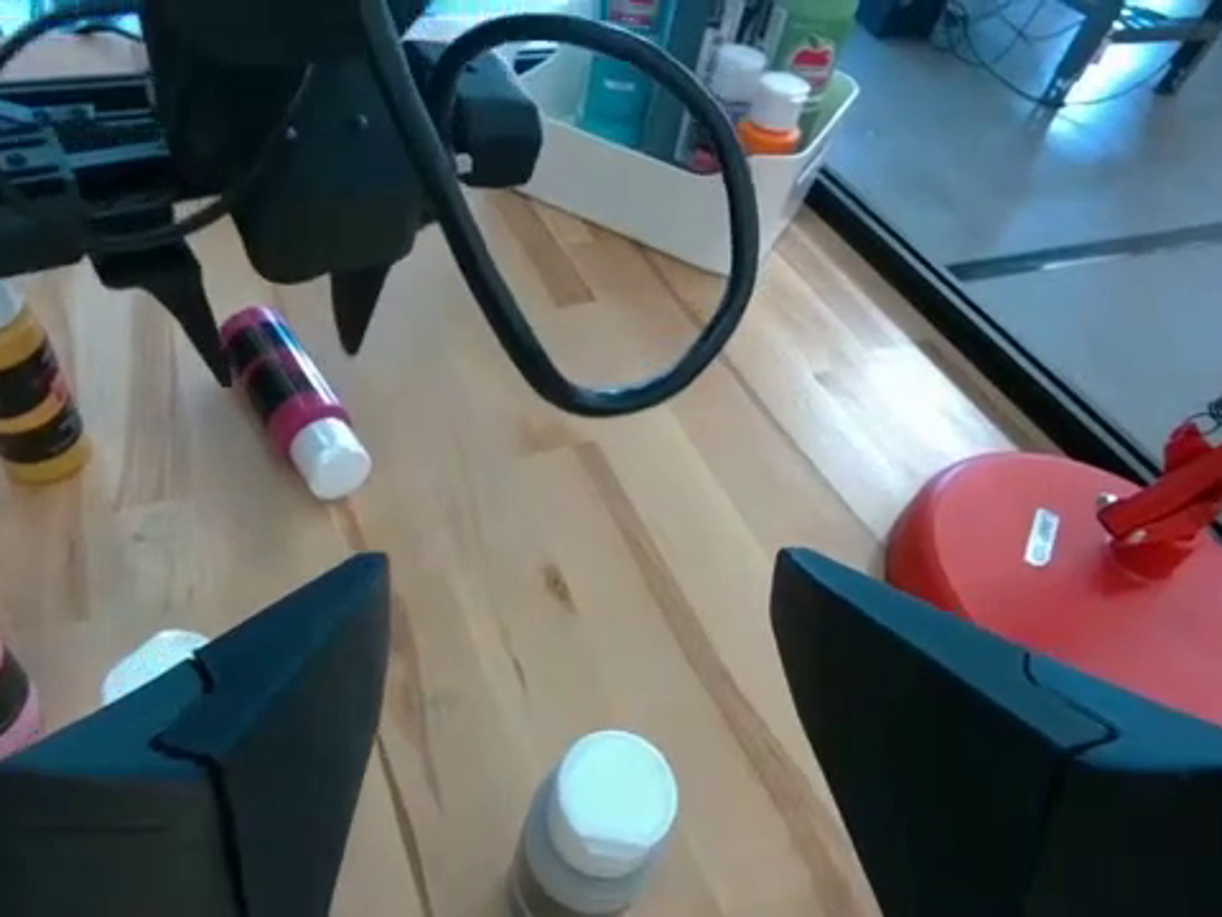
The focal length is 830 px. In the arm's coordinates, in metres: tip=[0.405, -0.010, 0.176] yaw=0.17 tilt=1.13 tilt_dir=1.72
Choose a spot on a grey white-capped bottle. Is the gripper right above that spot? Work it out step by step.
Grey white-capped bottle: at (599, 816)
Where the gripper would land: (552, 846)
Gap right in the picture: about 0.009 m
Gap up in the picture: about 0.004 m
Picture right, in the arm's axes = (cos(yaw), sin(yaw)) = (cos(0.17), sin(0.17)) = (0.986, 0.169)
Picture up, in the arm's axes = (-sin(yaw), cos(yaw)) = (-0.169, 0.986)
Move = gap right * picture right + gap up * picture up = 0.009 * (0.986, 0.169) + 0.004 * (-0.169, 0.986) = (0.008, 0.005) m
Goal = tip + move = (0.405, -0.010) + (0.008, 0.005) = (0.413, -0.005) m
Length of the move = sqrt(0.008^2 + 0.005^2) = 0.009 m
Lined up (within 0.02 m)? 0.009 < 0.02, so yes
